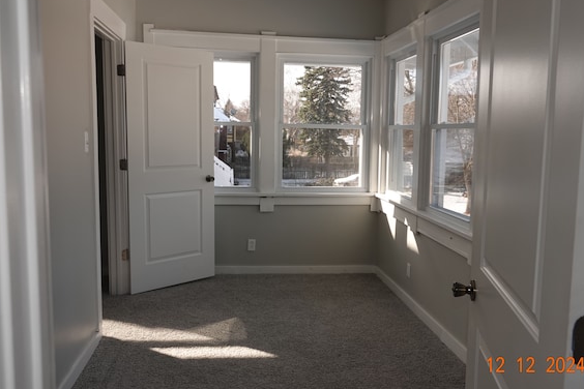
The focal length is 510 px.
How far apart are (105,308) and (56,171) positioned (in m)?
1.68

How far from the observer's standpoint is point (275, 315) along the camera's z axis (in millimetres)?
3738

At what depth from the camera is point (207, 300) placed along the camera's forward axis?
13.2 feet

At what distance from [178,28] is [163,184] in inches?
54.7

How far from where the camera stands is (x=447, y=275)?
328cm

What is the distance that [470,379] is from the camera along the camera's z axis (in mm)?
1452

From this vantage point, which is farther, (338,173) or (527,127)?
(338,173)

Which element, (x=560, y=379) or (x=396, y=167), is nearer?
(x=560, y=379)

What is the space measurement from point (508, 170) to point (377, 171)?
3698 millimetres

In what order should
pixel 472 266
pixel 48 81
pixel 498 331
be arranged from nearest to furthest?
pixel 498 331
pixel 472 266
pixel 48 81

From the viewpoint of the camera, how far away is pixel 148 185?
414cm

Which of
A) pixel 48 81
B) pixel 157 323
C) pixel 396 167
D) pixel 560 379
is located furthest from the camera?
pixel 396 167

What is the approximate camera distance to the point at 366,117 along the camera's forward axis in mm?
4817

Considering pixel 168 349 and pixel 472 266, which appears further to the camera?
pixel 168 349

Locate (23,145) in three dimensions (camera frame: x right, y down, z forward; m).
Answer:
(-0.40, -0.07, 0.76)

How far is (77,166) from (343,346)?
191cm

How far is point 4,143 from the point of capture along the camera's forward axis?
2.39ft

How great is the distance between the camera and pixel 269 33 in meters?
4.53

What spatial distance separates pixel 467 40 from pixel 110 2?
7.97 ft

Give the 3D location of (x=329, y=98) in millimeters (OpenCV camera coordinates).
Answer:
(359, -909, 4815)

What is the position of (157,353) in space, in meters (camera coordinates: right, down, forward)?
(-0.81, 0.96, 3.08)

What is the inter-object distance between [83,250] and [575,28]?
9.04 ft

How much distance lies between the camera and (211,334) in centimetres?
336
